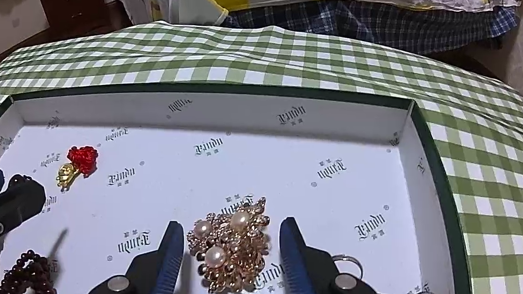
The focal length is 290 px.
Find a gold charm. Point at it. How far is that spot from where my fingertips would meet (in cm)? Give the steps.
Where the fingertips would meet: at (231, 237), depth ~ 12.9 cm
Gold charm: at (229, 241), depth ~ 12.1 cm
Forward = object depth - fingertip depth = 12.1 - 12.9 = -0.8 cm
Right of the fingertips ~ -0.1 cm
Down from the fingertips ~ 0.0 cm
Distance = sqrt(forward**2 + right**2 + down**2) = sqrt((-0.8)**2 + (-0.1)**2 + 0.0**2) = 0.8 cm
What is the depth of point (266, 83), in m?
0.21
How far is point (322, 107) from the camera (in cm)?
16.3
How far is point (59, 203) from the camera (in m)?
0.16
